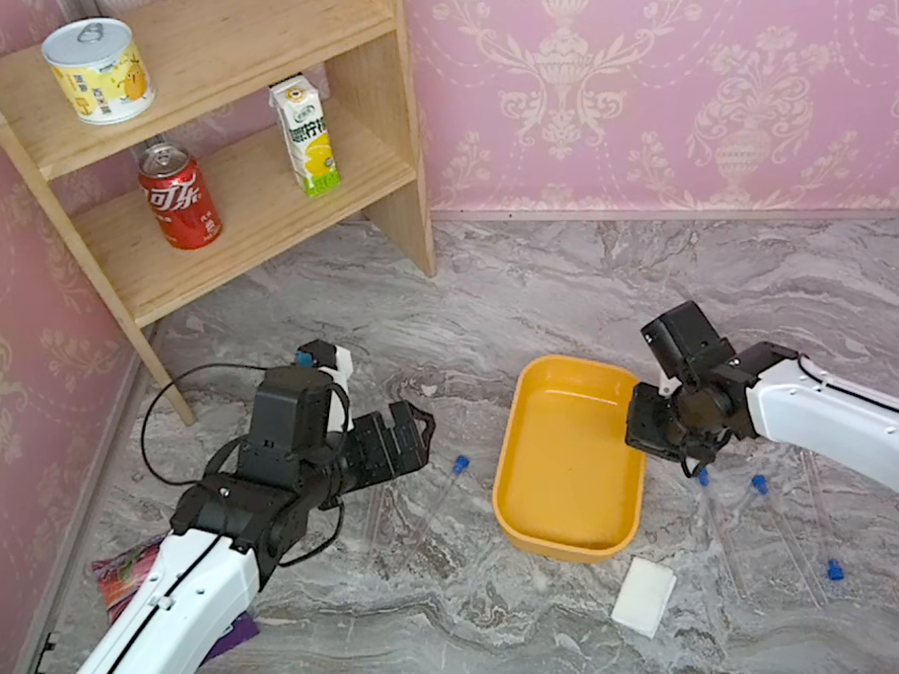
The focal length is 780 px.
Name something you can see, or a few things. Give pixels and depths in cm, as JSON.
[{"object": "test tube", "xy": [760, 482], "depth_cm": 95.2}, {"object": "white wiping cloth", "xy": [647, 590], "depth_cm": 86.3}, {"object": "green white juice carton", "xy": [298, 104], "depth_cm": 86.7}, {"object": "yellow white tin can", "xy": [99, 64], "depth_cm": 67.2}, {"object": "wooden two-tier shelf", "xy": [173, 140], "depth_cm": 115.6}, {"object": "red cola can", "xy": [172, 177], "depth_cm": 82.1}]
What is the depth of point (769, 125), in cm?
112.9
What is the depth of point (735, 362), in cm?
69.7
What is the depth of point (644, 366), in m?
1.058
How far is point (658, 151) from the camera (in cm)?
116.8
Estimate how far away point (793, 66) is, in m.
1.053
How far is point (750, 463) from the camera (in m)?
0.967
